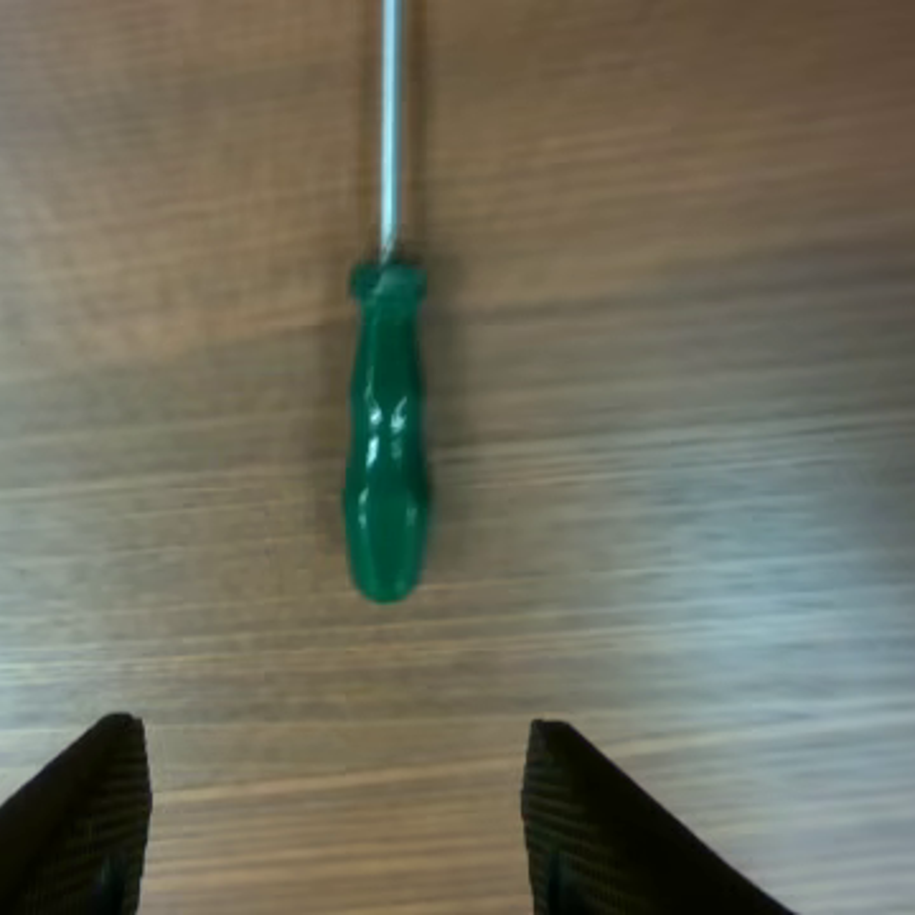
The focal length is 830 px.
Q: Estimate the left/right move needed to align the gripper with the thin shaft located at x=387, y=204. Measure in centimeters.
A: right 0.9 centimeters
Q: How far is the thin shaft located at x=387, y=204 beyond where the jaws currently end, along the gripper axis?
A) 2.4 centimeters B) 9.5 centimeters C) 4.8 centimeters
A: B) 9.5 centimeters
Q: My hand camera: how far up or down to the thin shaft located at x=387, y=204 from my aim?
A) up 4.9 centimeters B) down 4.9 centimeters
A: A) up 4.9 centimeters
